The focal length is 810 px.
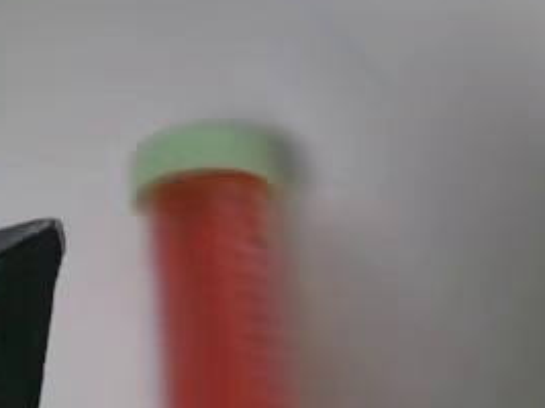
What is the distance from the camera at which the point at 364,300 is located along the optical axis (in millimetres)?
186

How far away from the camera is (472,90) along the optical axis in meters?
0.21

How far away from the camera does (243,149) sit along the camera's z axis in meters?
0.18

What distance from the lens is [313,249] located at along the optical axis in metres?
0.19

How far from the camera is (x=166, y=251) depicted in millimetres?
171

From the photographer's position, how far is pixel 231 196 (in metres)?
0.17
